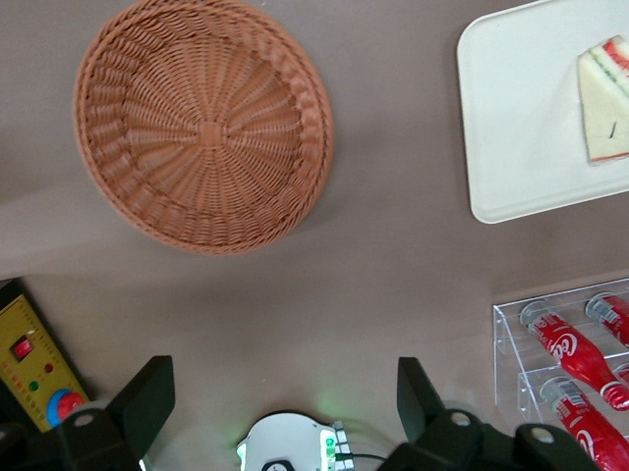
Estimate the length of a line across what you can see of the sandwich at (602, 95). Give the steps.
True size ≈ 13.9 cm
Endpoints: (602, 42), (602, 160)
Size in pixels = 160 - 42 = 118 px
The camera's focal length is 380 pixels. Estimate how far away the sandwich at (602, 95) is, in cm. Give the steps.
Distance from the camera = focal length × true size / size in pixels = 380 × 13.9 / 118 = 44.8 cm
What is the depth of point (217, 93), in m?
0.450
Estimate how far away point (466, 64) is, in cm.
45.9
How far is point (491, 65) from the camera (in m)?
0.462
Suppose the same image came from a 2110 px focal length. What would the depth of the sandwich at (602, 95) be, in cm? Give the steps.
Distance from the camera = focal length × true size / size in pixels = 2110 × 13.9 / 118 = 248.6 cm
